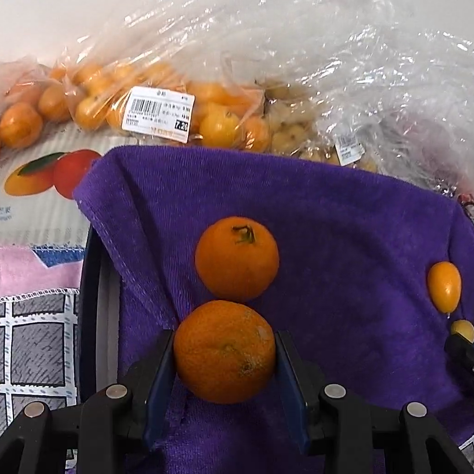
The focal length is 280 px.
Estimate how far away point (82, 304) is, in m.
0.11
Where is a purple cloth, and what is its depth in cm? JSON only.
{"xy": [361, 238], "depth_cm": 19.3}
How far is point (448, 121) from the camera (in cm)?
16.0
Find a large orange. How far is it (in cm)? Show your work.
Location: (223, 344)
Endpoints: (174, 352), (275, 352)
Size in pixels = 275 − 174 = 101 px
True size ≈ 3.8 cm
Depth = focal length × true size / size in pixels = 280 × 3.8 / 101 = 10.5 cm
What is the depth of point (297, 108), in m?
0.20
